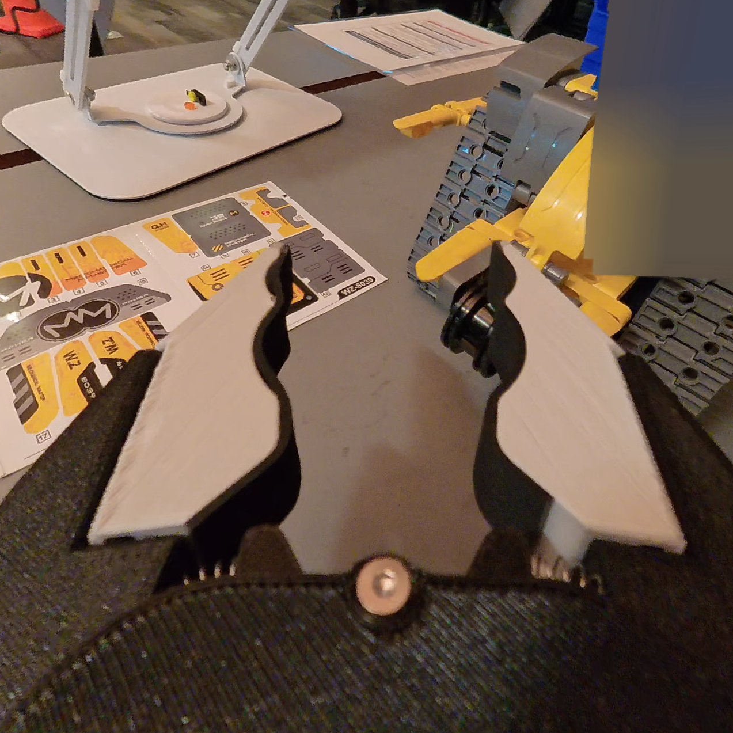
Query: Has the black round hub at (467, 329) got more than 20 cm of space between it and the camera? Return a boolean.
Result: False
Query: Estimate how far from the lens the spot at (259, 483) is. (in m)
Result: The spot at (259, 483) sits about 0.072 m away.
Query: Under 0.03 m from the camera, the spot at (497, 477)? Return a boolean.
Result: False
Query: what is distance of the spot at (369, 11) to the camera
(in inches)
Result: Roughly 89.6 in.
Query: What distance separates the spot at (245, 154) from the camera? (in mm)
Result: It's about 334 mm away.
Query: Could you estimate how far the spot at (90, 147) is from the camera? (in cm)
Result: It's about 32.3 cm away.
